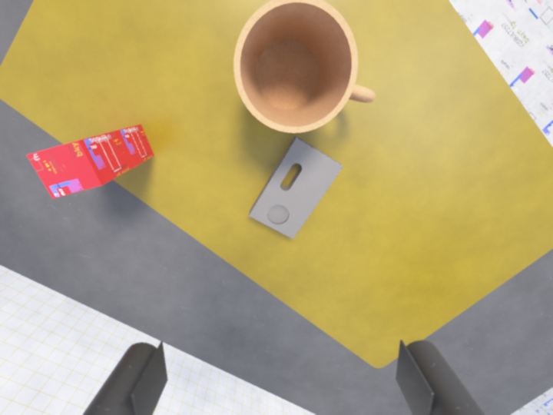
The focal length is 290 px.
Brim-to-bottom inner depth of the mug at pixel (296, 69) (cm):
10.7 cm
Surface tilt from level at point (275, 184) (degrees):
0 deg
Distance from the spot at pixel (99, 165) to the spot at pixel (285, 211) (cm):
20.5 cm
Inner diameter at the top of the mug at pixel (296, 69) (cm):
8.4 cm
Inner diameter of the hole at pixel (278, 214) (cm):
2.7 cm
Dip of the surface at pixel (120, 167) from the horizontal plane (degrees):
90 deg
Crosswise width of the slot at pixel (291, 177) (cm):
1.3 cm
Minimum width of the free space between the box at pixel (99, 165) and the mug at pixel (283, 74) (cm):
13.0 cm
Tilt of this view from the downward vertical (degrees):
22 deg
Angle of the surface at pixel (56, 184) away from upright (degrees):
90 deg
